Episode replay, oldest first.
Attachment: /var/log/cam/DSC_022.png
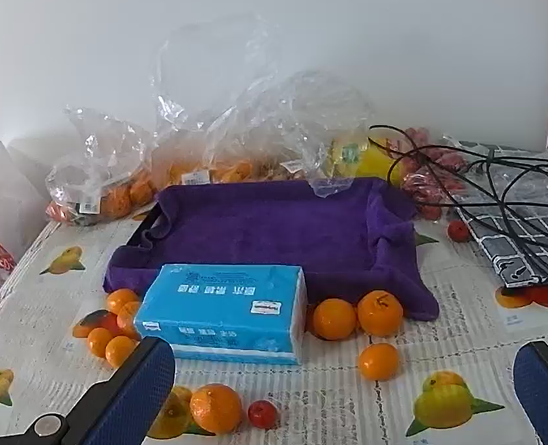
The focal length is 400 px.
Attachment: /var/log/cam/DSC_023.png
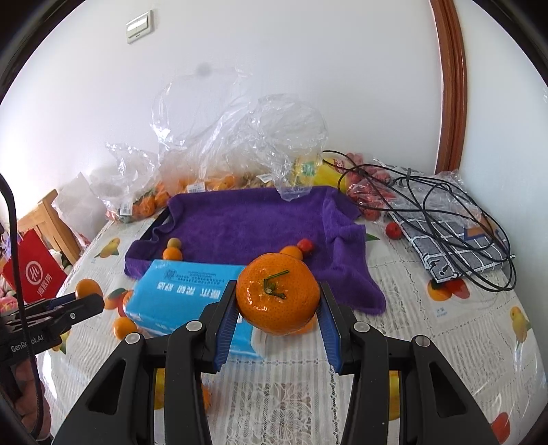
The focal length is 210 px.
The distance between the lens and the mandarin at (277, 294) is 0.094m.
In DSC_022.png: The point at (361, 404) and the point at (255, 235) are 0.284m apart.
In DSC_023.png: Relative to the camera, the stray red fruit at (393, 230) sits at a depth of 0.298m.
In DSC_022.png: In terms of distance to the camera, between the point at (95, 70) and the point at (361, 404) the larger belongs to the point at (95, 70).
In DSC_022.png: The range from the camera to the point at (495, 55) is 0.577m.
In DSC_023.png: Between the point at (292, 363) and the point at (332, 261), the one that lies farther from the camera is the point at (332, 261).
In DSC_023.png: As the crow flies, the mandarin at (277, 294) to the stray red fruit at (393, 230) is 0.275m.
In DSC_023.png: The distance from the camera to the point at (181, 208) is 0.415m.
